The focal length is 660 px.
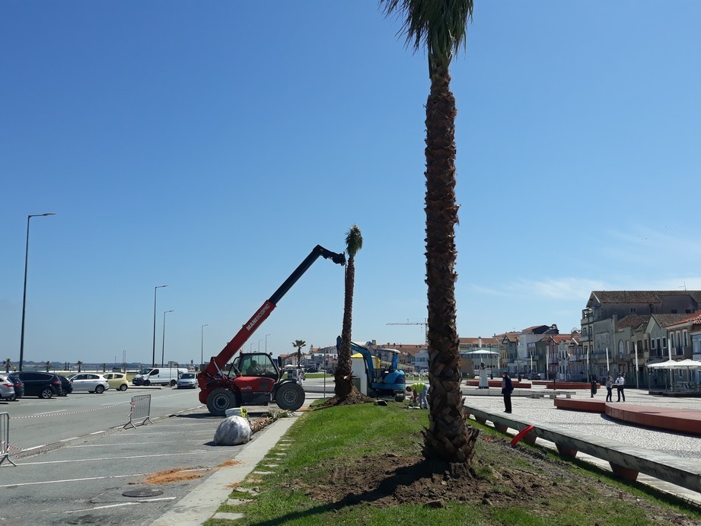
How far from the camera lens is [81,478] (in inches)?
451

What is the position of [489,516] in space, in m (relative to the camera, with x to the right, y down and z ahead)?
(1.50, 2.75, 7.20)

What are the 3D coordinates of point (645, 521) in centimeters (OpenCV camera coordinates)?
(308, 270, 695)

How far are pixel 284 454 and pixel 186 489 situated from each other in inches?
153

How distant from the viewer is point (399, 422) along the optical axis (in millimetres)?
16663

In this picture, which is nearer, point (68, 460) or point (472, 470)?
point (472, 470)

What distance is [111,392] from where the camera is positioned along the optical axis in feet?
170

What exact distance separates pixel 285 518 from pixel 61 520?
3.00 metres

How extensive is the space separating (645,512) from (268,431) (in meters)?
13.1

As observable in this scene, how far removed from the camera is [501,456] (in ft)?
37.1

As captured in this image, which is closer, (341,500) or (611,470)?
(341,500)

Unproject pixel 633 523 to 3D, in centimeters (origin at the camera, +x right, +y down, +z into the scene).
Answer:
(292, 268, 687)

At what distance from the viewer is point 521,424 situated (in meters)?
15.4

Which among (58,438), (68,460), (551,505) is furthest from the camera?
(58,438)

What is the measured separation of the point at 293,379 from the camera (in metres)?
27.1

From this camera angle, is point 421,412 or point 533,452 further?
point 421,412

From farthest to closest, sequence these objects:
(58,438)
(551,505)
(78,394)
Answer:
(78,394) > (58,438) > (551,505)

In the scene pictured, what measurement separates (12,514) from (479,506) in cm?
609

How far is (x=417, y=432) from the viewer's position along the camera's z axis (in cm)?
1394

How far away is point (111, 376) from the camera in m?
57.9

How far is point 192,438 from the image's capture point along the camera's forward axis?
1770 cm

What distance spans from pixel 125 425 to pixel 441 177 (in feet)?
51.8

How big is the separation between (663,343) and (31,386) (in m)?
58.8
